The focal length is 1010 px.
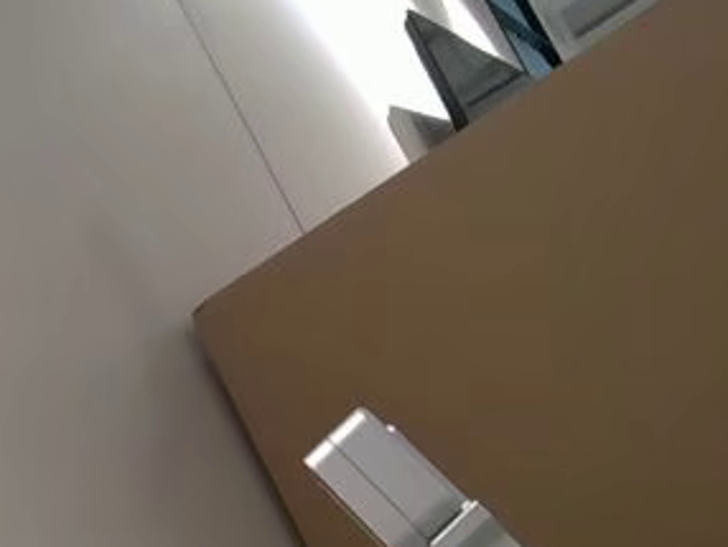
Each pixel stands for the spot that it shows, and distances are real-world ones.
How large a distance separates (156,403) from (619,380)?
0.409 meters

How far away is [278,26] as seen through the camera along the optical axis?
1692 millimetres

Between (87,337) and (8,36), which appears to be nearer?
(87,337)

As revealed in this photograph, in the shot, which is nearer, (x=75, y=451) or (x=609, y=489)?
(x=75, y=451)

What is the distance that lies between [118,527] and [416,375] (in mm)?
306

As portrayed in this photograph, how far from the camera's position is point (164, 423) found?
36.00 inches

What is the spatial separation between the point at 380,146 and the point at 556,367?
1.003 metres

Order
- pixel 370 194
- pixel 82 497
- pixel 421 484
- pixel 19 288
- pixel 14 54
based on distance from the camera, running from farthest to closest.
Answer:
1. pixel 14 54
2. pixel 370 194
3. pixel 19 288
4. pixel 82 497
5. pixel 421 484

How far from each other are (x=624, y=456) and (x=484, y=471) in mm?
120

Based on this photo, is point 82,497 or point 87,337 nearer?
point 82,497

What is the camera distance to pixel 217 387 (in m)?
1.027

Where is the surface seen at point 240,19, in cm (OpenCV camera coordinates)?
(-19.2, -38.5, 156.6)

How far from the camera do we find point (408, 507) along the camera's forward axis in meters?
0.273

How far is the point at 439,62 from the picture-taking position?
236.5 centimetres

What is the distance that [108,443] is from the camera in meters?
0.832

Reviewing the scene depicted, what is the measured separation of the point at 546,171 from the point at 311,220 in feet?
1.921

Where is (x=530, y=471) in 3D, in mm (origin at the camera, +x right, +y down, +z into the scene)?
(144, 175, 890)

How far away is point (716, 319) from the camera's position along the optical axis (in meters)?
0.829

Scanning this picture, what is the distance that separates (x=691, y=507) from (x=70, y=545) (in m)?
0.501

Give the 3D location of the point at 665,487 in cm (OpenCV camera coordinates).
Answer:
(24.5, 17.7, 84.7)

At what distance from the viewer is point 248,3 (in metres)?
1.619

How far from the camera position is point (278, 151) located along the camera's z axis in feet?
4.712

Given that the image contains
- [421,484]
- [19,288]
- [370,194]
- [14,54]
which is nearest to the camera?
[421,484]
